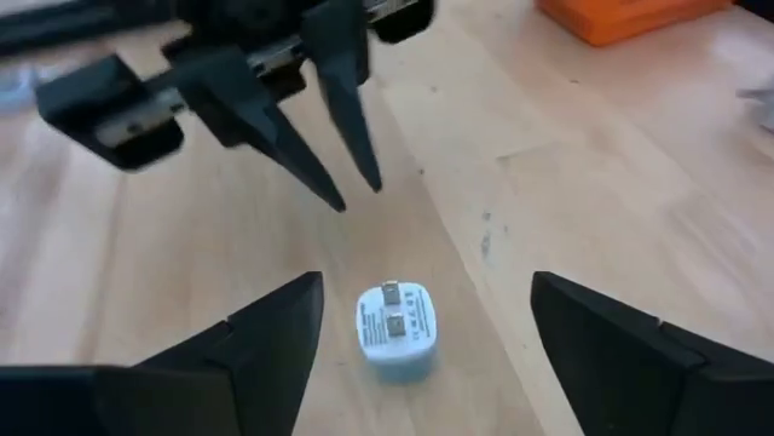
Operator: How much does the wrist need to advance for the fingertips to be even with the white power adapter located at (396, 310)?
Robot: 3.1 cm
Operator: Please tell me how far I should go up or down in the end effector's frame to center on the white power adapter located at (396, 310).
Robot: down 2.9 cm
